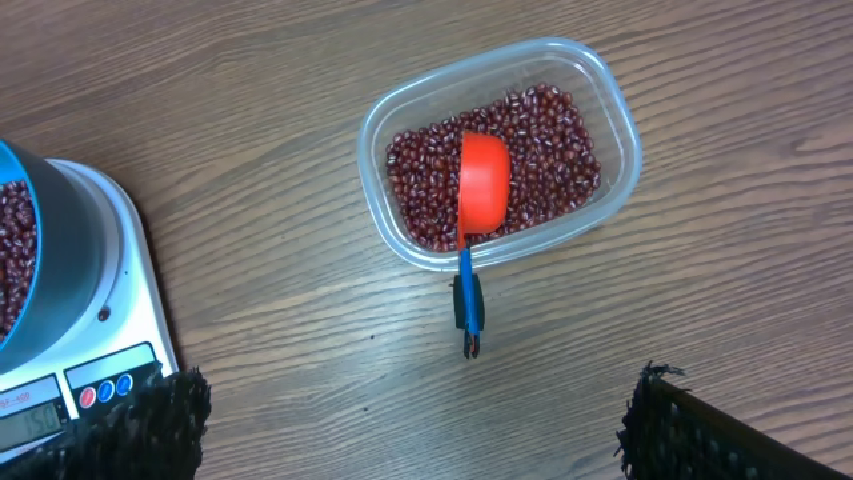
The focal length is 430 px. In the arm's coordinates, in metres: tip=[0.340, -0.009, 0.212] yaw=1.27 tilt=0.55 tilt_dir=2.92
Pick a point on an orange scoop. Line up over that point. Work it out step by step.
Orange scoop: pixel (484, 171)
Spot straight below the gripper: (440, 321)
Error right in the picture ≈ 0.027 m
Error up in the picture ≈ 0.091 m
Picture right, in the arm's axes = (cos(yaw), sin(yaw)) = (cos(1.27), sin(1.27)) = (0.296, 0.955)
Picture up, in the arm's axes = (-sin(yaw), cos(yaw)) = (-0.955, 0.296)
Move = error right * picture right + error up * picture up = 0.027 * (0.296, 0.955) + 0.091 * (-0.955, 0.296) = (-0.079, 0.053) m
Target = tip + move = (0.340, -0.009) + (-0.079, 0.053) = (0.261, 0.044) m
Distance to move = sqrt((-0.079)^2 + 0.053^2) = 0.095 m
Lined up before moving (within 0.02 m)? 0.095 >= 0.02, so no
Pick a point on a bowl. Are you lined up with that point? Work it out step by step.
Bowl: pixel (557, 62)
Spot straight below the gripper: (440, 321)
Error right in the picture ≈ 0.074 m
Error up in the picture ≈ 0.163 m
Picture right, in the arm's axes = (cos(yaw), sin(yaw)) = (cos(1.27), sin(1.27)) = (0.296, 0.955)
Picture up, in the arm's axes = (-sin(yaw), cos(yaw)) = (-0.955, 0.296)
Move = error right * picture right + error up * picture up = 0.074 * (0.296, 0.955) + 0.163 * (-0.955, 0.296) = (-0.134, 0.119) m
Target = tip + move = (0.340, -0.009) + (-0.134, 0.119) = (0.206, 0.110) m
Distance to move = sqrt((-0.134)^2 + 0.119^2) = 0.179 m
Lined up (within 0.02 m)? 0.179 >= 0.02, so no
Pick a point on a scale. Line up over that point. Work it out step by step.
Scale: pixel (67, 387)
Spot straight below the gripper: (440, 321)
Error right in the picture ≈ -0.266 m
Error up in the picture ≈ -0.047 m
Picture right, in the arm's axes = (cos(yaw), sin(yaw)) = (cos(1.27), sin(1.27)) = (0.296, 0.955)
Picture up, in the arm's axes = (-sin(yaw), cos(yaw)) = (-0.955, 0.296)
Move = error right * picture right + error up * picture up = -0.266 * (0.296, 0.955) + (-0.047) * (-0.955, 0.296) = (-0.034, -0.268) m
Target = tip + move = (0.340, -0.009) + (-0.034, -0.268) = (0.306, -0.277) m
Distance to move = sqrt((-0.034)^2 + (-0.268)^2) = 0.270 m
Lined up before moving (within 0.02 m)? 0.270 >= 0.02, so no
